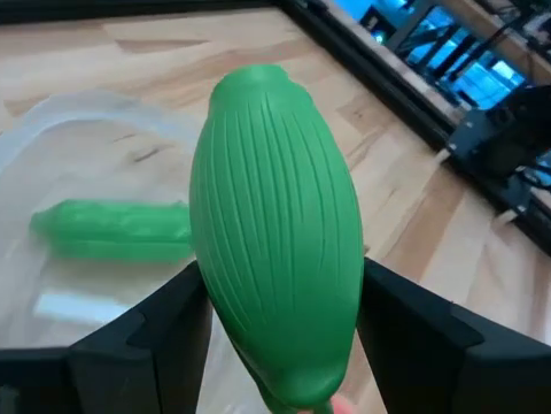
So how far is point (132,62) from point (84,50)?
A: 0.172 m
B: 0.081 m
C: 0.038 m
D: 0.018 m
C
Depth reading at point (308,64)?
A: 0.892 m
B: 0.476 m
B
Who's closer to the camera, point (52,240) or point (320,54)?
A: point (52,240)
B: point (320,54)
A
